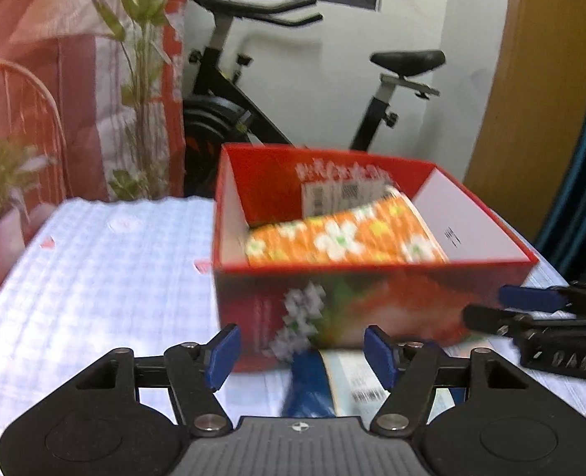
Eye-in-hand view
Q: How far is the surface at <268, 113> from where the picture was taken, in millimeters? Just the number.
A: 1233
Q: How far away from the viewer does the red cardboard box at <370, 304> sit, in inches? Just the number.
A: 8.8
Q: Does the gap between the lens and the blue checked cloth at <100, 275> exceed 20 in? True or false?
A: false
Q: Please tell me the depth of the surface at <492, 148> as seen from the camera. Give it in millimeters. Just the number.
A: 648
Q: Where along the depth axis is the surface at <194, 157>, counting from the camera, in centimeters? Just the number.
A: 107.1
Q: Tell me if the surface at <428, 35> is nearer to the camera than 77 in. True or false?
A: true
